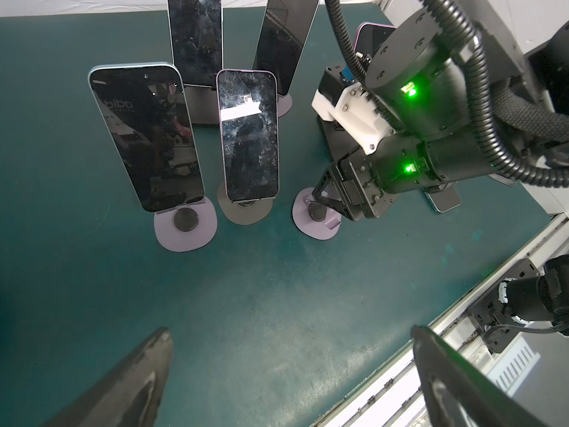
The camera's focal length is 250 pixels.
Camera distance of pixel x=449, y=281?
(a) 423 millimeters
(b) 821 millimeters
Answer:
(a)
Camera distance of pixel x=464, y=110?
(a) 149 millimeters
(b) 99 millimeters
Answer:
(a)
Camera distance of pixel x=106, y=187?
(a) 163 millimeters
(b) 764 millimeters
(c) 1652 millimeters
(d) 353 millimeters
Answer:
(d)
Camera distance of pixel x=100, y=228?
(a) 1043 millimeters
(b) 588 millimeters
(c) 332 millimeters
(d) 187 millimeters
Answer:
(c)
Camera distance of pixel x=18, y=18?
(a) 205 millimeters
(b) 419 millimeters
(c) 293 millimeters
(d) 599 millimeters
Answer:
(b)
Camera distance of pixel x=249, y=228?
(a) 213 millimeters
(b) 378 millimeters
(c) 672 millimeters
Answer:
(b)
